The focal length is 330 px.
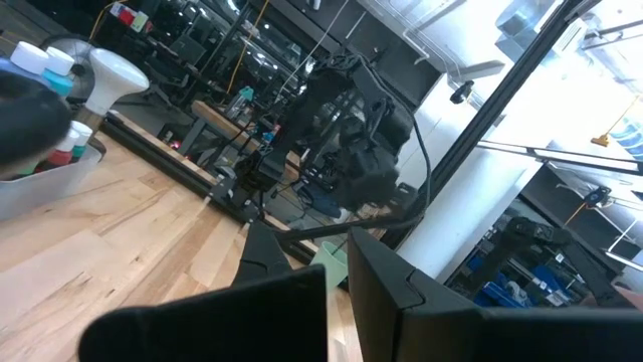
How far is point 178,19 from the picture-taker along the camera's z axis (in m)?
3.69

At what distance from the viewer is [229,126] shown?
1.91 meters

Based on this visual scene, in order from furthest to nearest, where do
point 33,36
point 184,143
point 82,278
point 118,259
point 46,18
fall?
point 46,18 → point 33,36 → point 184,143 → point 118,259 → point 82,278

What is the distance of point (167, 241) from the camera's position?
0.51m

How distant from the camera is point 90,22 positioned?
359.7cm

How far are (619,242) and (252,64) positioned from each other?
521.0cm

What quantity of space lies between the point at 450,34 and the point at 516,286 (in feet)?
10.10

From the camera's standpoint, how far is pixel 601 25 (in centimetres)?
252.4

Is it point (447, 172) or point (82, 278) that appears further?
point (447, 172)

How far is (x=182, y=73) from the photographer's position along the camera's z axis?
3.69 metres

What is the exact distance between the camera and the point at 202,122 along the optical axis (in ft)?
6.22

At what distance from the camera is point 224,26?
12.318 ft

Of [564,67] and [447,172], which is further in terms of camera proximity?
[564,67]

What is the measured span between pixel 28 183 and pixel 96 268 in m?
0.12

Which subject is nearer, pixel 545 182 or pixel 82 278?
pixel 82 278

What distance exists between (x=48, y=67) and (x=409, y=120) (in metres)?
0.49

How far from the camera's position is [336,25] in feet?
13.61

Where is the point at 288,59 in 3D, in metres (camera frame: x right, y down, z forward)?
(-0.428, -1.522, 3.972)

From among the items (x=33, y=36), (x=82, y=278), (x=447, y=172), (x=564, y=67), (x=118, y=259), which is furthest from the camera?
(x=33, y=36)

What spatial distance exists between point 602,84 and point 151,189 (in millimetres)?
3552

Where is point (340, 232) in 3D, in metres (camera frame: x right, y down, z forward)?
(0.039, 0.116, 0.783)

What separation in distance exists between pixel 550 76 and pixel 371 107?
3340 millimetres

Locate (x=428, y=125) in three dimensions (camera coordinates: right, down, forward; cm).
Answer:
(133.0, -75.2, 413.4)
